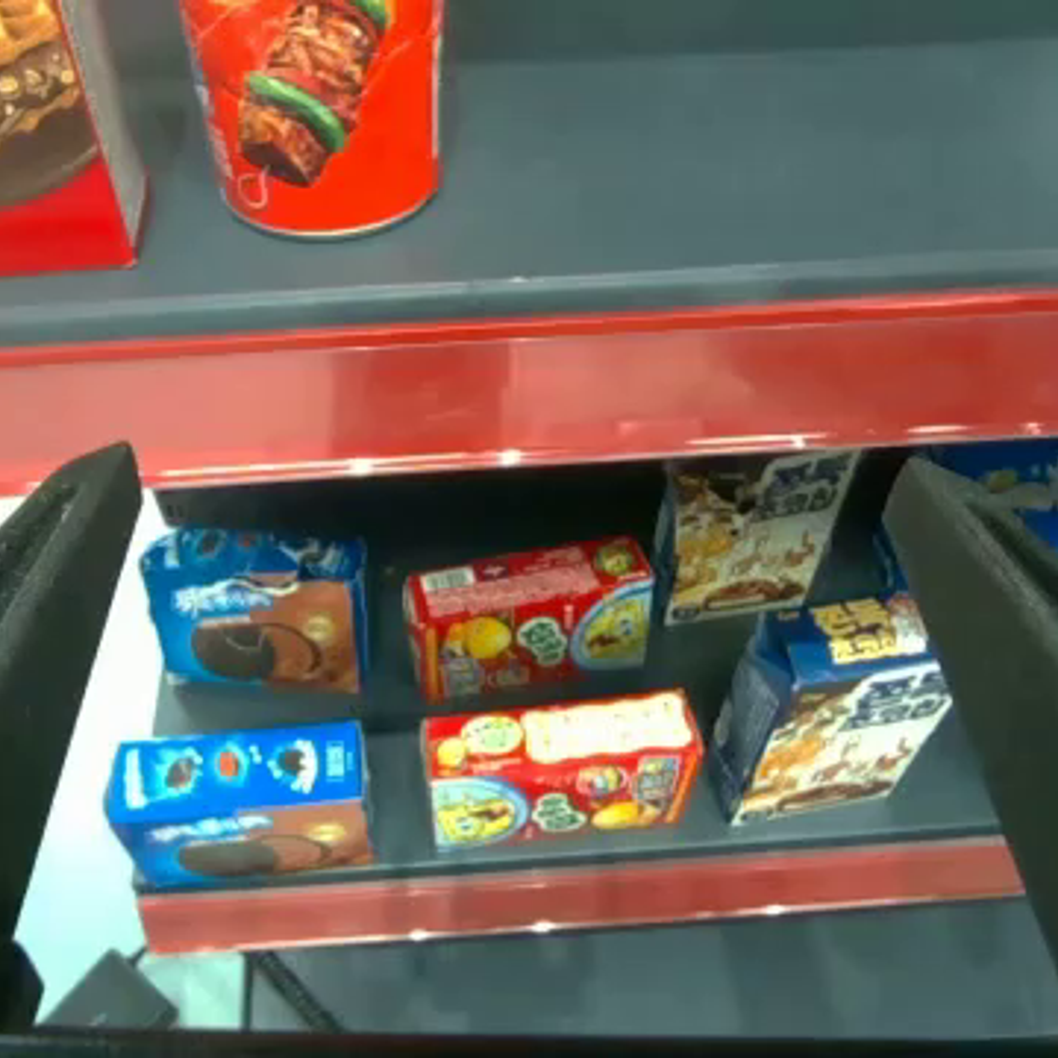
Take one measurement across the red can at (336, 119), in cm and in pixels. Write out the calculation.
Physical size ≈ 6.3 cm
Edges: (207, 119), (436, 119)
Size in pixels = 436 - 207 = 229 px
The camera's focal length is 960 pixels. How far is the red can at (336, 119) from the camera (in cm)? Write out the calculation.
Depth = focal length · physical size / size in pixels = 960 · 6.3 / 229 = 26.4 cm
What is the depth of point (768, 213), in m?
0.282
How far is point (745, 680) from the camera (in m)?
0.537
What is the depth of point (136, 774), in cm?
52.6
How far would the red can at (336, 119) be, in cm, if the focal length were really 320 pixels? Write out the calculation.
Depth = focal length · physical size / size in pixels = 320 · 6.3 / 229 = 8.8 cm
